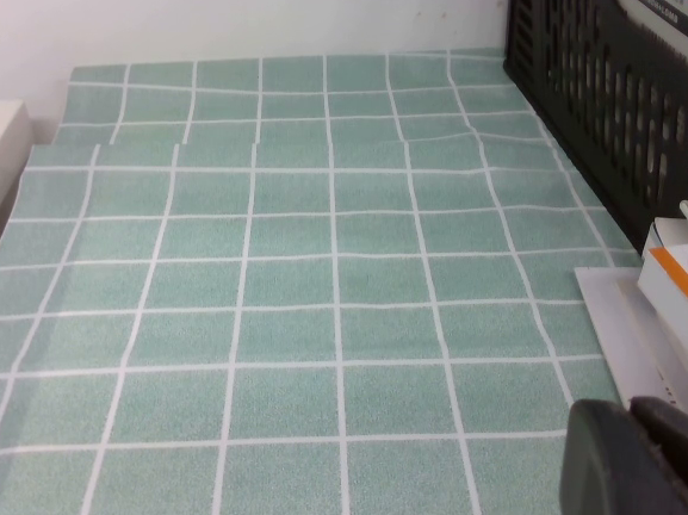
Question: How far into the scene is point x=388, y=166, counting from the camera? Tell me briefly.
Answer: Point x=388, y=166 sits about 45.8 centimeters away.

Question: What is the depth value of point x=91, y=397? Tell me briefly.
Answer: 31.8 centimeters, roughly.

Question: At what distance from the camera does point x=631, y=470 appear? Tell me briefly.
Answer: Approximately 9.0 centimeters.

Question: How long would a straight line from point x=91, y=397 to the green cloth at x=320, y=310 be? Tell me briefly.
Answer: My estimate is 11.2 centimeters.

Question: how far is it point x=458, y=13 to point x=509, y=79
Tell me briefly.
Answer: Just about 6.6 centimeters.

